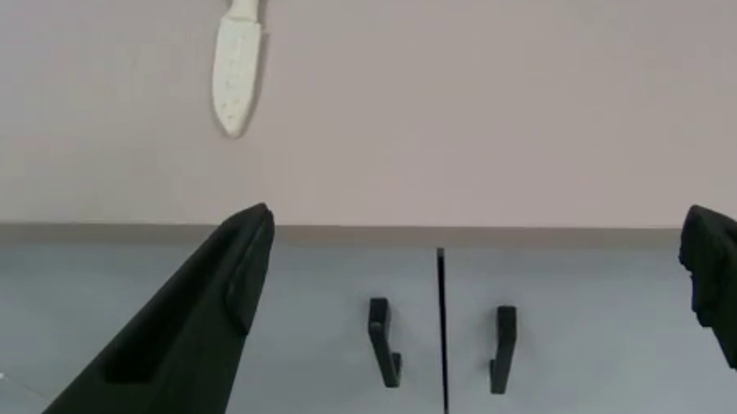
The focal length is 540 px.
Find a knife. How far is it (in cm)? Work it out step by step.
Position in the image: (237, 53)
Edge pixels: (216, 39), (262, 44)
Size in the image = sqrt((262 - 216)^2 + (44 - 39)^2) = 46 px
Actual size: about 3.1 cm
Distance = focal length * actual size / size in the image = 540 * 3.1 / 46 = 36.4 cm
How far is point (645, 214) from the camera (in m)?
0.266
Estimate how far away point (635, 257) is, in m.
0.304
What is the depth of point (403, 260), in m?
0.320
